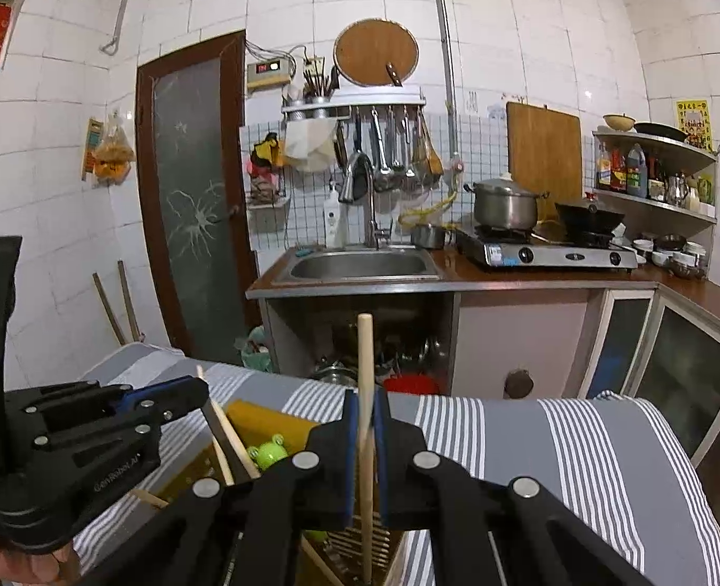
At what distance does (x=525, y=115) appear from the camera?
3.952ft

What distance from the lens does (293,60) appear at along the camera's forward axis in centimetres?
115.0

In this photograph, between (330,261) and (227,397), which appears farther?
(330,261)

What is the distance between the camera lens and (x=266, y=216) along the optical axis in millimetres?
1424

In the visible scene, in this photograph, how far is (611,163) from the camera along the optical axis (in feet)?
3.906

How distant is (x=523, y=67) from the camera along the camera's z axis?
1136mm

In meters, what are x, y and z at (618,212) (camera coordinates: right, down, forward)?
(0.989, -0.330, 0.920)

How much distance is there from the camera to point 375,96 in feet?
3.836

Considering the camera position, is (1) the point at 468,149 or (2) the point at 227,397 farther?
(1) the point at 468,149

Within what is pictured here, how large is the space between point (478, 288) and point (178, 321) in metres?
1.579

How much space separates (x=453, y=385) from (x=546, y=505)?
1.108 meters

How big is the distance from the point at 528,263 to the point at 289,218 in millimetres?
1019

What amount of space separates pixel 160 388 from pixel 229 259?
147.9cm

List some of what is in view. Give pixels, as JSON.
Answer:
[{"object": "wooden chopstick", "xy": [365, 368]}]

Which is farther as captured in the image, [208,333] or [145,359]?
[208,333]

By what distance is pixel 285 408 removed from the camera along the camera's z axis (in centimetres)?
41.3

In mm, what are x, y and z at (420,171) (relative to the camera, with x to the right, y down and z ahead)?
(252, -511, 1272)

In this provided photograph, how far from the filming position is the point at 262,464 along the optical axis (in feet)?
0.514
